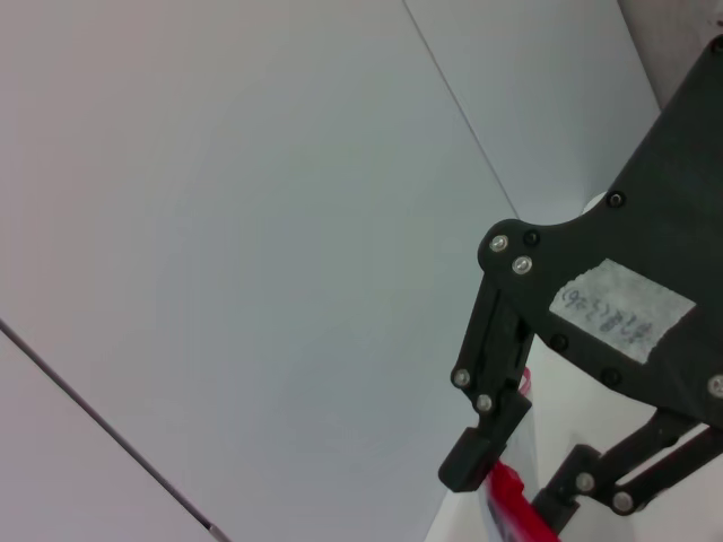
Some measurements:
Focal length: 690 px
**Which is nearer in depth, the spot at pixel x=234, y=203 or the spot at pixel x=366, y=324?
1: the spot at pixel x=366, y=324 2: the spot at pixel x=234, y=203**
2: the spot at pixel x=234, y=203

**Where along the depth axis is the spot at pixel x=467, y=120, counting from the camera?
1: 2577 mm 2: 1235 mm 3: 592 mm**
3: 592 mm

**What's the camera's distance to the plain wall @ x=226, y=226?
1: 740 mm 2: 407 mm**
2: 407 mm

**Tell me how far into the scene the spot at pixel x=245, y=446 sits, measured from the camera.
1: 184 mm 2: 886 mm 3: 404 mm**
3: 404 mm

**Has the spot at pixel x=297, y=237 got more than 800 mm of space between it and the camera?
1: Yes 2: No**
2: No

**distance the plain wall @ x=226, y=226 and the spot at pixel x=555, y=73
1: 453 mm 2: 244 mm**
1: 453 mm

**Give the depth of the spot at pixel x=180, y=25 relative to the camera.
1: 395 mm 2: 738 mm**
1: 395 mm

